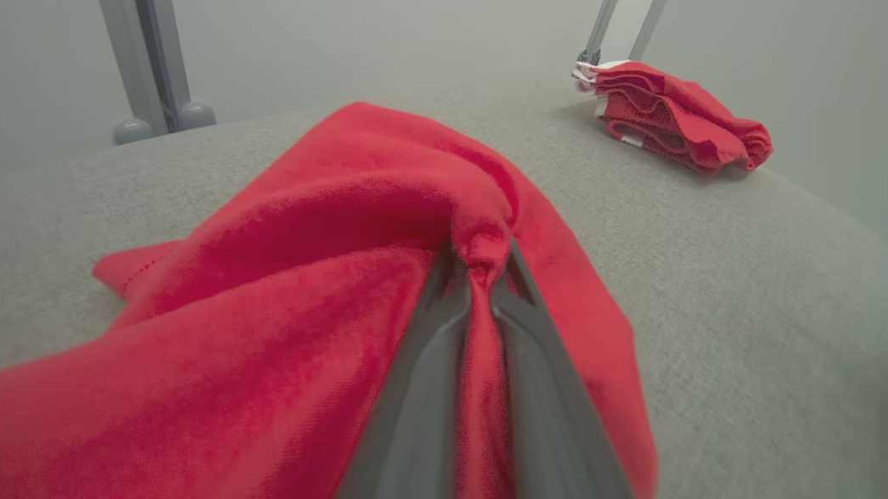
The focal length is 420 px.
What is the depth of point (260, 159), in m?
0.25
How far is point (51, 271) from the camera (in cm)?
16.4
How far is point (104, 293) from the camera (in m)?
0.16
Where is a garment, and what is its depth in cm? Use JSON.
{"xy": [659, 111], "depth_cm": 33.2}
